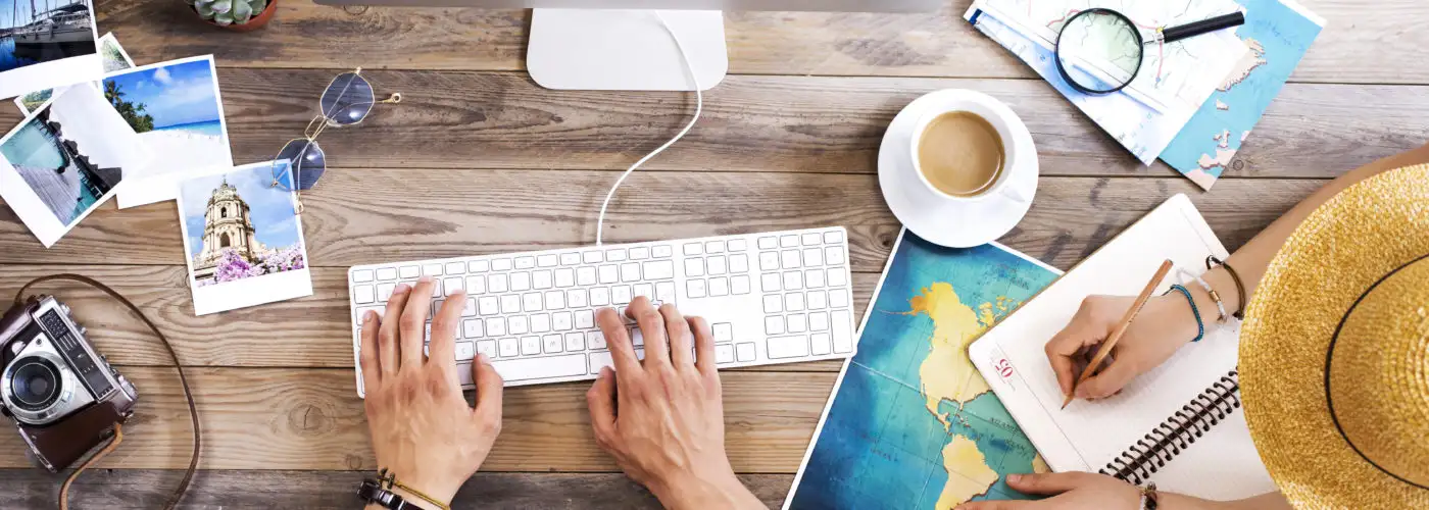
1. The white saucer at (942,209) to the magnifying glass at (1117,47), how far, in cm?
21.8 centimeters
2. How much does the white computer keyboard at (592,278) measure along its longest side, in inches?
16.7 inches
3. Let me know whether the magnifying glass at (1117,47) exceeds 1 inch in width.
yes
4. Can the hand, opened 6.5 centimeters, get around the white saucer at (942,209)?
no
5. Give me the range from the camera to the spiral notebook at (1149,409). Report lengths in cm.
80.0 centimeters
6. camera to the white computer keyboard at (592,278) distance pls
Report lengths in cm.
80.0 centimeters
